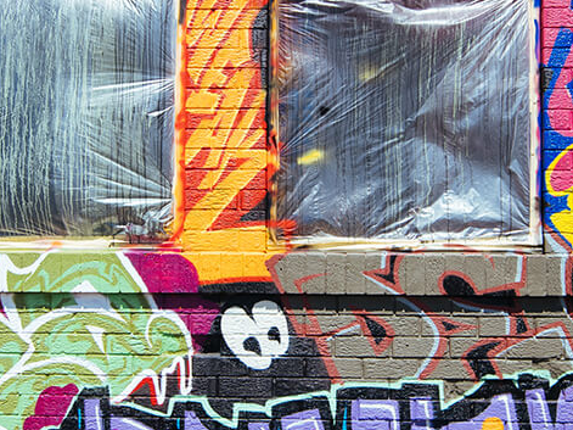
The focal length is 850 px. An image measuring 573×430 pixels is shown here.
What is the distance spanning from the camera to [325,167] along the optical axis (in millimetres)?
4417

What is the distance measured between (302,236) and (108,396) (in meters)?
1.26

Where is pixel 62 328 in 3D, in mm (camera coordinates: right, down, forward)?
(-1118, 570, 4362)

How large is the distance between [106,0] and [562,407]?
3.14 metres

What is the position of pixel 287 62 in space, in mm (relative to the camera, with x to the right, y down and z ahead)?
(14, -793, 4431)

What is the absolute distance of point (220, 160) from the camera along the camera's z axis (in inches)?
173

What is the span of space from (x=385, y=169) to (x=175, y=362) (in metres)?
1.44

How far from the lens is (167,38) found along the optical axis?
454 centimetres

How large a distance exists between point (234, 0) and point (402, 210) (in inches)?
54.9

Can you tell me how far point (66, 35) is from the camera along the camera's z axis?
460 centimetres

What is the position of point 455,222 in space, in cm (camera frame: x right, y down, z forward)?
(88, 4, 434)

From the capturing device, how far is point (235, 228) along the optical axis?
172 inches

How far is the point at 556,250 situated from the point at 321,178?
1245 mm

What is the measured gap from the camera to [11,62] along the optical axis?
182 inches

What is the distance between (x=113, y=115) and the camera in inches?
180

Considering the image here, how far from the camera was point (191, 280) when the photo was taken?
14.0ft

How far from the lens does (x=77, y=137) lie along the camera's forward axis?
4580 millimetres

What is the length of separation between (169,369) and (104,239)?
30.8 inches
